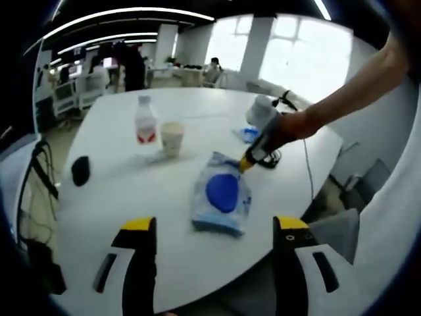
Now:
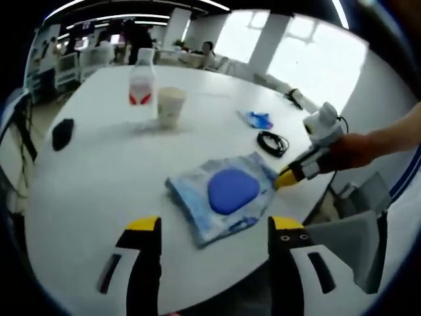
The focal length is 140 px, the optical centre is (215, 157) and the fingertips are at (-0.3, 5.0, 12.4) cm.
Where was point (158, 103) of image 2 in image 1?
[162, 137]
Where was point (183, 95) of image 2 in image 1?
[182, 129]
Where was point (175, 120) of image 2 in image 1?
[178, 150]
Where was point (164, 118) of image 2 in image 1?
[169, 151]
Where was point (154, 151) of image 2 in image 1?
[165, 180]
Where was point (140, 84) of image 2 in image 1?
[145, 127]
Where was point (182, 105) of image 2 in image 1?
[182, 137]
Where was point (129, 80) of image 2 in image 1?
[135, 123]
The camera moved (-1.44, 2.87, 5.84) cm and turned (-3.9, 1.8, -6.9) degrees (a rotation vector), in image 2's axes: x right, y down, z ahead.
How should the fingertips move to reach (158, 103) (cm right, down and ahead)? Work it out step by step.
Same point in image 1: (162, 137)
Lens distortion: too large to triangulate
Depth: about 27.2 cm
Right of the camera: about -12.3 cm
Down from the camera: about -11.9 cm
From the fingertips = (right, down, depth) - fingertips = (-12.3, -11.9, 27.2) - (-0.3, 5.0, 12.4) = (-12.0, -16.9, 14.8) cm
Between the fingers? no
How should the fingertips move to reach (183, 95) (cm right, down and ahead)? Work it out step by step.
Same point in image 1: (182, 129)
Lens distortion: too large to triangulate
Depth: about 28.5 cm
Right of the camera: about -7.1 cm
Down from the camera: about -14.0 cm
From the fingertips = (right, down, depth) - fingertips = (-7.1, -14.0, 28.5) - (-0.3, 5.0, 12.4) = (-6.8, -19.0, 16.1) cm
Between the fingers? no
